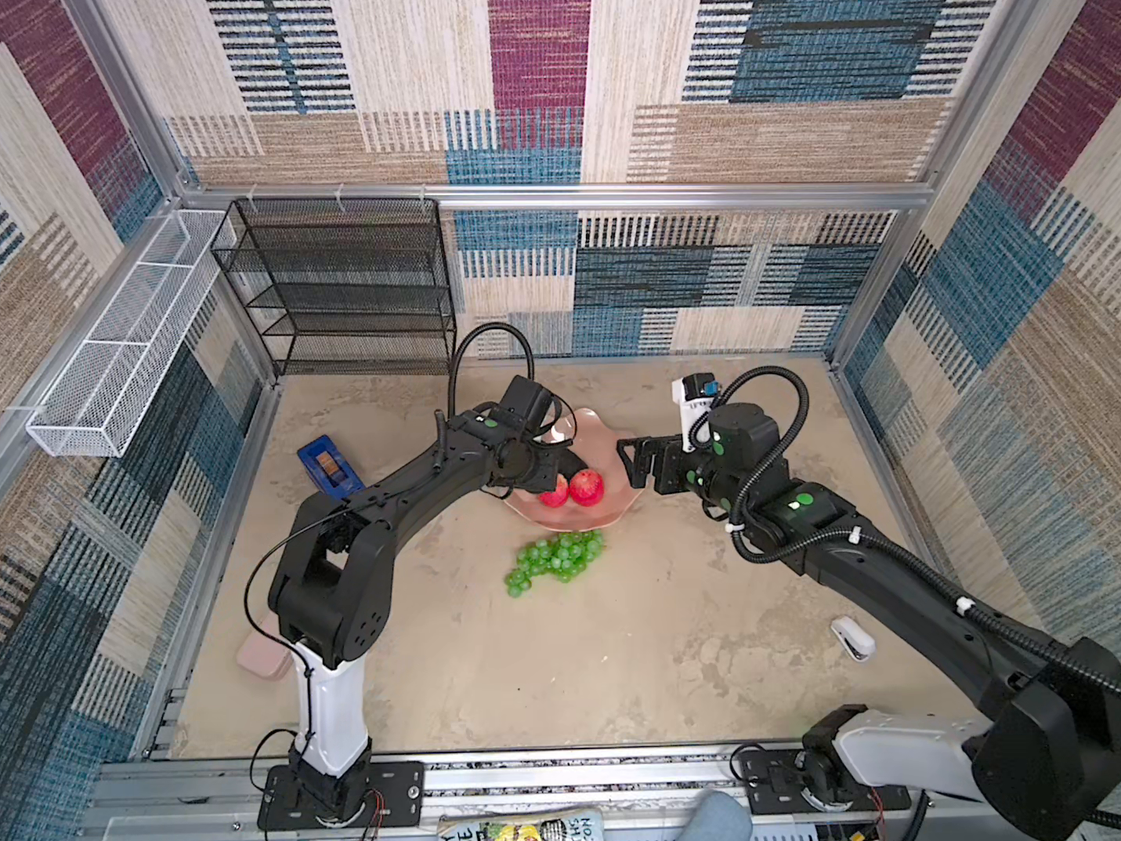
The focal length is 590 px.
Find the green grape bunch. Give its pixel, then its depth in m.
(562, 556), 0.900 m
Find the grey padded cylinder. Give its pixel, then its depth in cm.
(716, 832), 69.6 cm
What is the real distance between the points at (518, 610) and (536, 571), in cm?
6.5
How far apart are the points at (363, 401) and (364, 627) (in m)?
0.714
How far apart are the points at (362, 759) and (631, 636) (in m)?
0.402
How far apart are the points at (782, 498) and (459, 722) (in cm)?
52.7
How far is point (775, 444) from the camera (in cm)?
60.0
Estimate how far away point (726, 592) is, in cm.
92.3
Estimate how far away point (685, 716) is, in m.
0.809
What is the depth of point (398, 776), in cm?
76.4
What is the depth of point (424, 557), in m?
0.963
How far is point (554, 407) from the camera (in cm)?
78.0
